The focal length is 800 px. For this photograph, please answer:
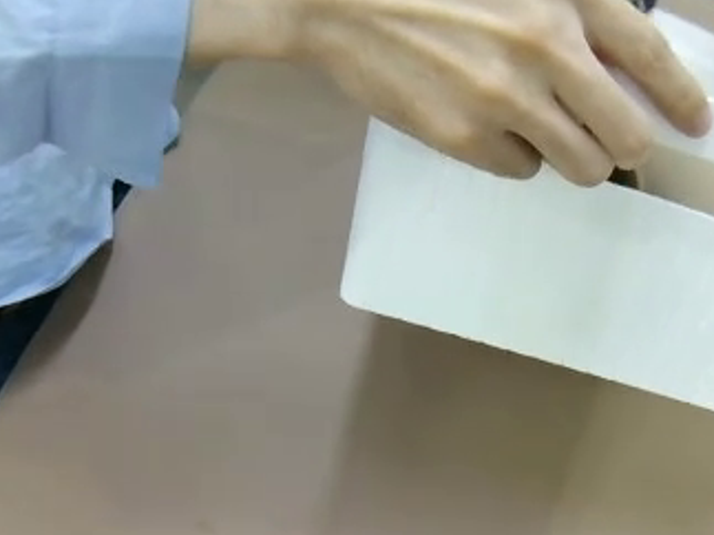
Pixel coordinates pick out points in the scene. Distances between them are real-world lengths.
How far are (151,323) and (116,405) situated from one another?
0.08 m

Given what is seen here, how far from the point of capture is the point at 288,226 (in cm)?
66.3

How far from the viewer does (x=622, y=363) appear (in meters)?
0.38

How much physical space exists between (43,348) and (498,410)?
346 millimetres

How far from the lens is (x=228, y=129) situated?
75.7 cm

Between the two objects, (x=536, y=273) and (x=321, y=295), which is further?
(x=321, y=295)

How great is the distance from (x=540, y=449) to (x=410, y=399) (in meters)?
0.10

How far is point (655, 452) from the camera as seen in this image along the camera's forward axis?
511mm

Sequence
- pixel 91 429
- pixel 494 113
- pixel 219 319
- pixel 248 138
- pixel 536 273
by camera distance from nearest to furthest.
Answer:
1. pixel 494 113
2. pixel 536 273
3. pixel 91 429
4. pixel 219 319
5. pixel 248 138

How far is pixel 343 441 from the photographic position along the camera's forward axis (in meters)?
0.52

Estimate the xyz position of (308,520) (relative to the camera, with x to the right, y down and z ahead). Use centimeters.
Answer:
(-3.1, 15.8, 48.3)

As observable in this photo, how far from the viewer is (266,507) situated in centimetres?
49.0

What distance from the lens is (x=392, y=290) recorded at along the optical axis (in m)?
0.38

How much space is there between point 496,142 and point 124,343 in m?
0.41

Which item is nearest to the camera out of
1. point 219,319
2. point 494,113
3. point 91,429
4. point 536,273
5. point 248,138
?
point 494,113

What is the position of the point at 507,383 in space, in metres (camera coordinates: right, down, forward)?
(0.106, 0.080, 0.552)

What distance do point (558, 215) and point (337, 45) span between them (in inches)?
5.28

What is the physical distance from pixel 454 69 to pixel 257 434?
0.34m

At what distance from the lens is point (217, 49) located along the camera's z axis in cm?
26.4

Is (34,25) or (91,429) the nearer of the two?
(34,25)

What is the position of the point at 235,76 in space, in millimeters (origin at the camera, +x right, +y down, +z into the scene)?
(-125, -203, 819)

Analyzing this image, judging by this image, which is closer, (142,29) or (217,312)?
(142,29)

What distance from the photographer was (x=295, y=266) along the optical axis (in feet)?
2.07
